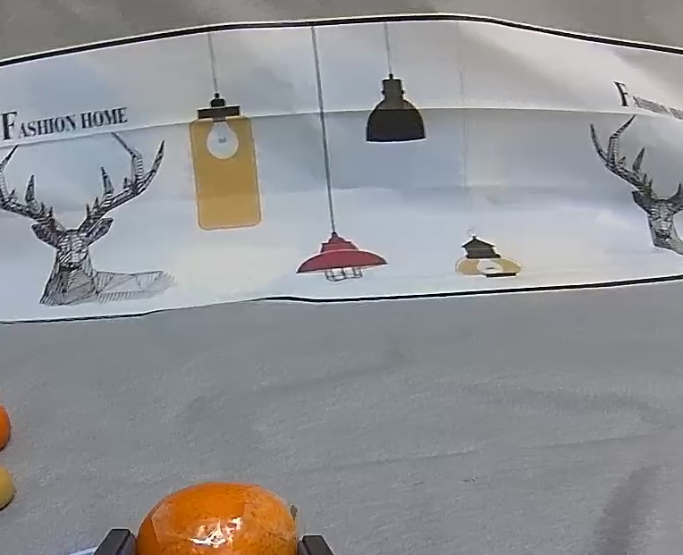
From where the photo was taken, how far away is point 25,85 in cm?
60.0

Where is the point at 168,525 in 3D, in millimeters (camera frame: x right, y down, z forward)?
(-35, 51, 129)

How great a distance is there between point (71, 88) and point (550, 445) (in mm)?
534

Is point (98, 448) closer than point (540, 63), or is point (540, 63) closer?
point (98, 448)

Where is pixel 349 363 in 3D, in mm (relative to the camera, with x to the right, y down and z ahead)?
(6, 60, 469)

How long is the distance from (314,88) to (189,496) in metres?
0.540

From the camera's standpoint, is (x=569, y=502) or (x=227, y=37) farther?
(x=227, y=37)

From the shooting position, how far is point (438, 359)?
1.550 ft

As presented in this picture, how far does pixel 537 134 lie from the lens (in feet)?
2.110

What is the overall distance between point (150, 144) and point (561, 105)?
0.407m

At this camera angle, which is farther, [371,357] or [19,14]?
[19,14]

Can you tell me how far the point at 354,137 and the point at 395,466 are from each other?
1.181 ft

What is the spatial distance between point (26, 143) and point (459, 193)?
43.0cm

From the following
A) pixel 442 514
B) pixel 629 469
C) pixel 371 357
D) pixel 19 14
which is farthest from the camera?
pixel 19 14

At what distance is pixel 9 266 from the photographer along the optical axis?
605 mm

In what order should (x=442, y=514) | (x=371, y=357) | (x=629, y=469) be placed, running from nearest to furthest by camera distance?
(x=442, y=514) < (x=629, y=469) < (x=371, y=357)

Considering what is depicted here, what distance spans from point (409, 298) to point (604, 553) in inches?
11.62

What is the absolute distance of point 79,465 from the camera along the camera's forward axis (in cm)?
36.8

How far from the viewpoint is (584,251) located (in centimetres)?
64.2

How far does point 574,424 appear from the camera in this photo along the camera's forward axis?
1.334 feet

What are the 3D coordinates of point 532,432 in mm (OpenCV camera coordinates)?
(121, 91, 399)

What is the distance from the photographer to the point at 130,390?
439 mm

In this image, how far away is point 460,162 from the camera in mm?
650
